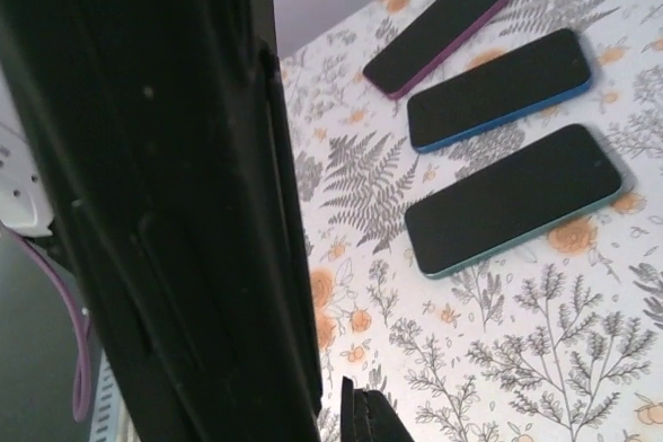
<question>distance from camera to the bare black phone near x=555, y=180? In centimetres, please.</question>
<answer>Depth: 33.8 cm.</answer>
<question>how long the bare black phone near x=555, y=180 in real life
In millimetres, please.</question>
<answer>About 145 mm.</answer>
